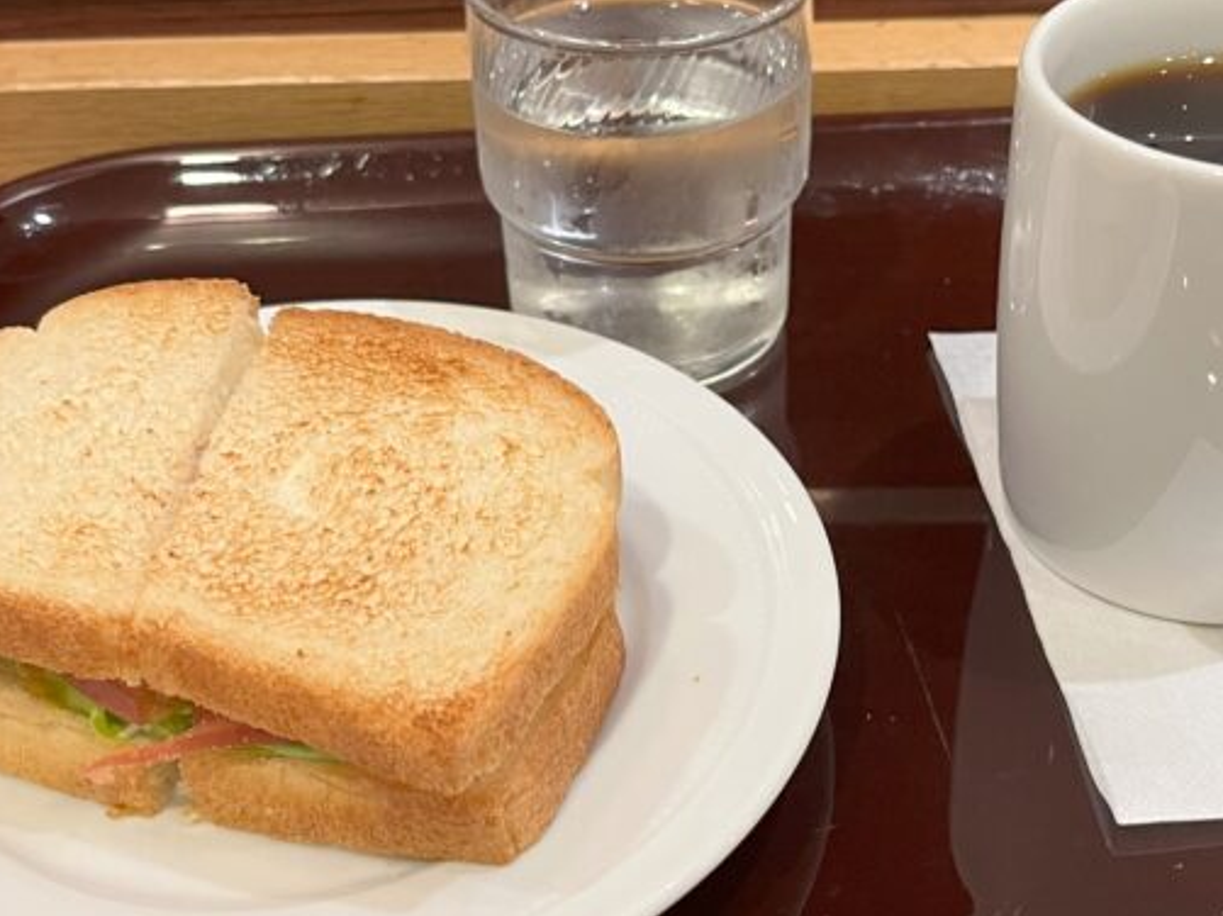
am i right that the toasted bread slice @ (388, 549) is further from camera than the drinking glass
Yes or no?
No.

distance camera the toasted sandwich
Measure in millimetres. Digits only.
476

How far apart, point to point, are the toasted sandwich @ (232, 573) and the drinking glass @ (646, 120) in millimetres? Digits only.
135

